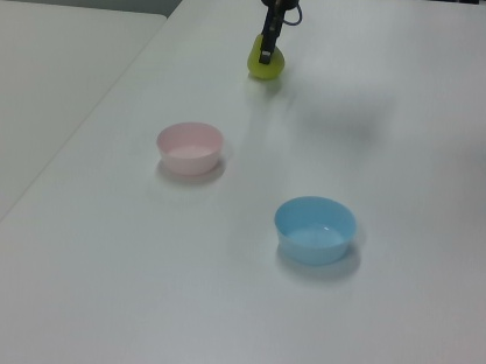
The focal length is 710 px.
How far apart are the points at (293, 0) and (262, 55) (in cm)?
13.4
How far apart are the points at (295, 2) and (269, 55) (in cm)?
11.9
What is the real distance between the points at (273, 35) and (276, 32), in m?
0.011
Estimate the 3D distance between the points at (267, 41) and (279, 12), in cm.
5.8
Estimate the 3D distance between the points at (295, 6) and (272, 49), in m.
0.091
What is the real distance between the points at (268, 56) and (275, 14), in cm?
9.4
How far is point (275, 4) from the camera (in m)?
1.340
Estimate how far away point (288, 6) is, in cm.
134.2
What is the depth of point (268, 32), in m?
1.350
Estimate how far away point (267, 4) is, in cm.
135.1
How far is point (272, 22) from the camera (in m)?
1.356
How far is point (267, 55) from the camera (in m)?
1.418
